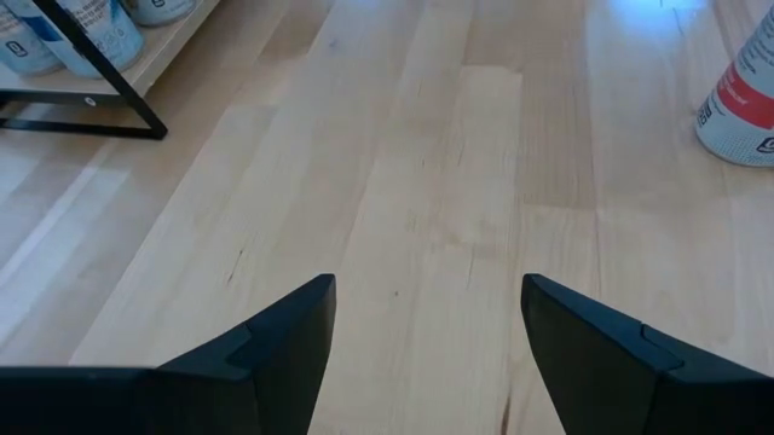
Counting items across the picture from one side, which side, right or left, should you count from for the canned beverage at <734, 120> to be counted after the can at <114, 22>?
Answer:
left
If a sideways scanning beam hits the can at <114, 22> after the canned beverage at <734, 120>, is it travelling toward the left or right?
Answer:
left
